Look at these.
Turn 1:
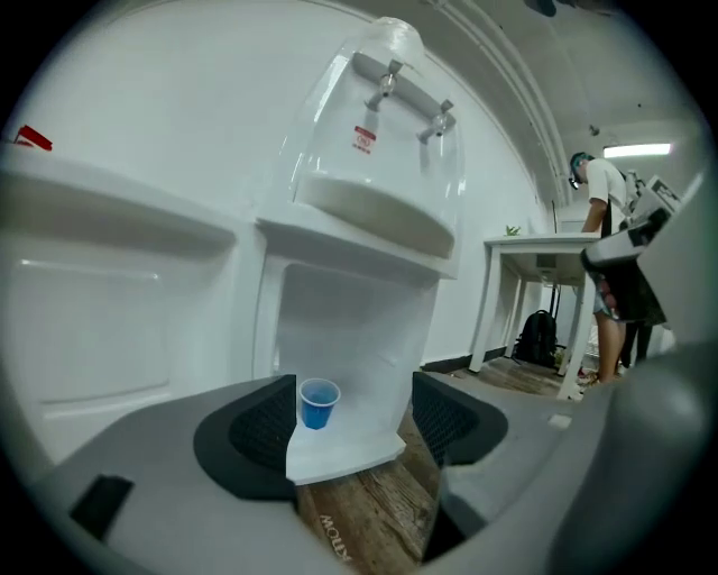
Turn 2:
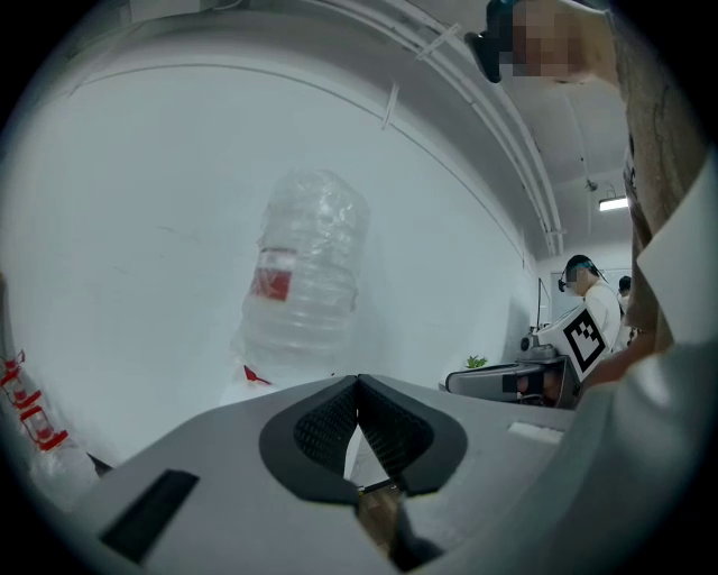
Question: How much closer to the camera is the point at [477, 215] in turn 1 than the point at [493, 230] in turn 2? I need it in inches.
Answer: 20.8 inches.

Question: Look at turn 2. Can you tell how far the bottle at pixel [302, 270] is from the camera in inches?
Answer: Roughly 12.1 inches.

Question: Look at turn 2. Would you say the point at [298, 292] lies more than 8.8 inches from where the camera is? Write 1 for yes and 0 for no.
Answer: 1

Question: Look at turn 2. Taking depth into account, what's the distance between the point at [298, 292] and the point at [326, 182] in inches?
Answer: Roughly 9.1 inches.

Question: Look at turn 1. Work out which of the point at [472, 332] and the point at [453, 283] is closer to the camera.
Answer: The point at [453, 283].

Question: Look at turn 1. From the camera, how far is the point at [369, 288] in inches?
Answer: Roughly 16.2 inches.

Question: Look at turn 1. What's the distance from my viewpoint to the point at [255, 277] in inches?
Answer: Roughly 6.0 inches.

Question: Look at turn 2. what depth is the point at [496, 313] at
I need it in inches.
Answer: Roughly 49.7 inches.

